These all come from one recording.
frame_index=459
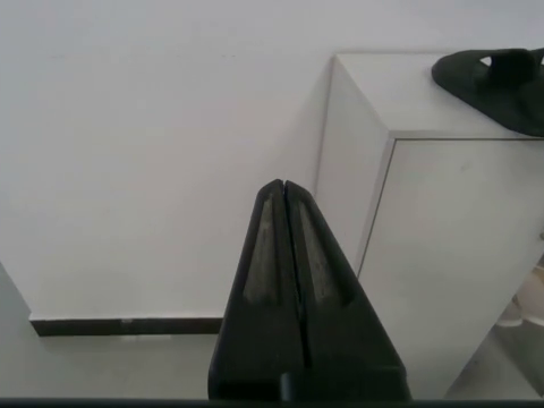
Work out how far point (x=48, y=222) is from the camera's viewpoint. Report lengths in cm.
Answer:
About 68.3cm.
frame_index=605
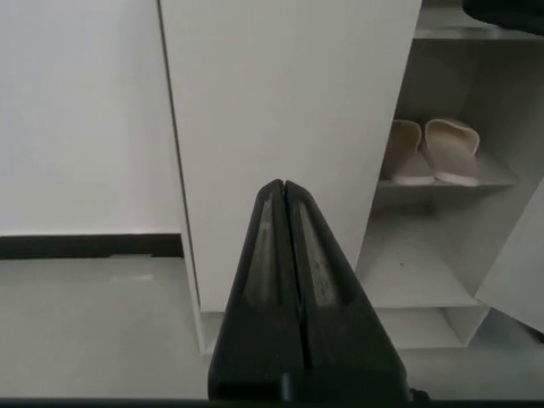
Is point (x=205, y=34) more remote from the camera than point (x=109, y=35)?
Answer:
No.
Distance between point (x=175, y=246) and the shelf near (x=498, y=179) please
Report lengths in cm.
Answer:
About 60.7cm.
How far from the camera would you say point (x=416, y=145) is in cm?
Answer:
About 57.4cm.
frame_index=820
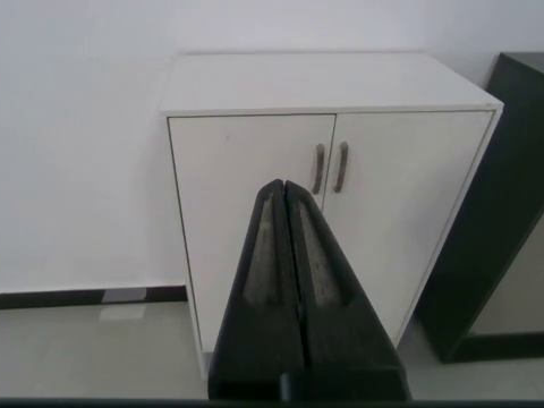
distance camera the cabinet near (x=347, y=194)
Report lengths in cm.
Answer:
About 62.4cm.
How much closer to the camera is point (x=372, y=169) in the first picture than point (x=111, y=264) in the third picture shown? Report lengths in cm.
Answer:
57.7cm.
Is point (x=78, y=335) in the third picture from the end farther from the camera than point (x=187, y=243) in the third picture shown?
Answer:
Yes.
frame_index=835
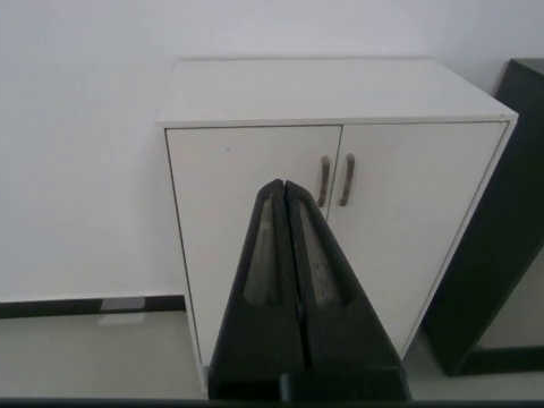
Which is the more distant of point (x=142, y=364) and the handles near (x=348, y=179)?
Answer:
Point (x=142, y=364).
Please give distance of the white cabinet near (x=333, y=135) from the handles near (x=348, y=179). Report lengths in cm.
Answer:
About 7.5cm.
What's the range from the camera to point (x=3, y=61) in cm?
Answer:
About 61.3cm.
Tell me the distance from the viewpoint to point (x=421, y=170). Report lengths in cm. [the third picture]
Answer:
About 61.1cm.
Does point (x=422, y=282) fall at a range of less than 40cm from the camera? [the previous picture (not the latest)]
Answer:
No.
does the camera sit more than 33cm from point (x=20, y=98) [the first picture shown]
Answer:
Yes.
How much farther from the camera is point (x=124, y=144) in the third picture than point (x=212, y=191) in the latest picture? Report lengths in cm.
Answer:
22.8cm.
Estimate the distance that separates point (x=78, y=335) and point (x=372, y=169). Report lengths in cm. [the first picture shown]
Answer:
About 86.3cm.
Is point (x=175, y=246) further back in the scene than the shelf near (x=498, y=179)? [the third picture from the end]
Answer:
Yes.
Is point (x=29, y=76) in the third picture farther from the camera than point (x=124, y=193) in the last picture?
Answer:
No.
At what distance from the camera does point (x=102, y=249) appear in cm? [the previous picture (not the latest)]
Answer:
About 94.0cm.
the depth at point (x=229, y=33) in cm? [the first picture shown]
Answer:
About 51.2cm.
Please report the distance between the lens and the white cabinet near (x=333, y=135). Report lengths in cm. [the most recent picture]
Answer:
About 51.1cm.
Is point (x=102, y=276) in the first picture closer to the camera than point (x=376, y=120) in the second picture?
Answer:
No.
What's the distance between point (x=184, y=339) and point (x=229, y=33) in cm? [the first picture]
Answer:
About 72.7cm.
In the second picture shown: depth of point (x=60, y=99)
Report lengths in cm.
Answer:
About 59.8cm.
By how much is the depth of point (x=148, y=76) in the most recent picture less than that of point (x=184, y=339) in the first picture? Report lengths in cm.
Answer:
25.8cm.
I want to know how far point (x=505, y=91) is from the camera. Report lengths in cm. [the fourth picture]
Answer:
About 74.1cm.
